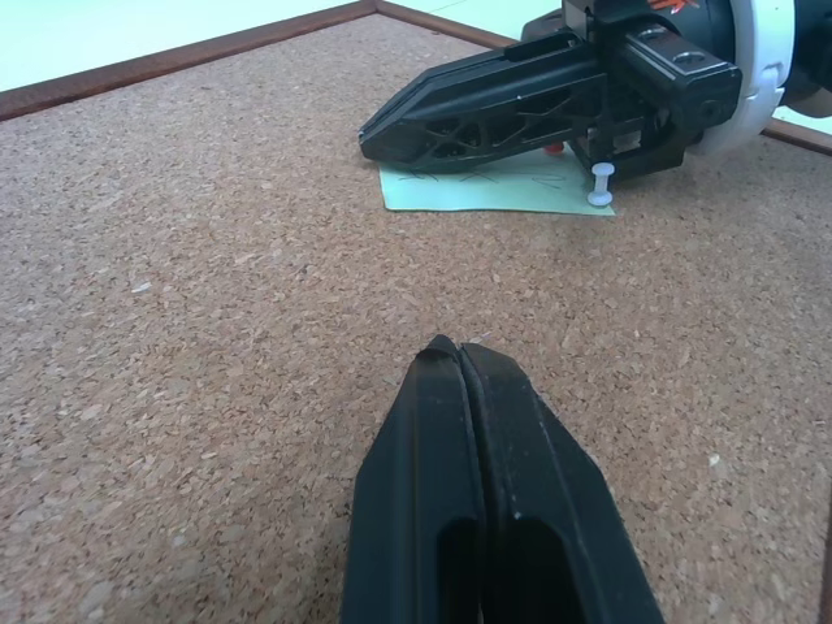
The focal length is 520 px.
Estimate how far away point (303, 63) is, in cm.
23.5
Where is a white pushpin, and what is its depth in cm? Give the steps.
Pixel: (599, 198)
Edge pixels: (599, 206), (603, 163)
Size in the image = sqrt((603 - 599)^2 + (206 - 163)^2) = 43 px
True size ≈ 1.3 cm
Depth = focal length * true size / size in the image = 520 * 1.3 / 43 = 15.7 cm
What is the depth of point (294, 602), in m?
0.079
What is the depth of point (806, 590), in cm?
8.7
